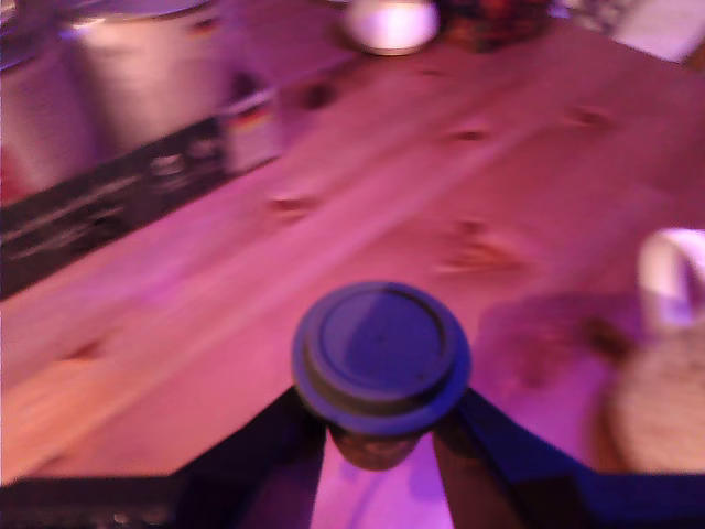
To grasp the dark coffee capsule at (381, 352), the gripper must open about 3.4 centimeters.
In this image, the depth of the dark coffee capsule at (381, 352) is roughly 9.2 centimeters.
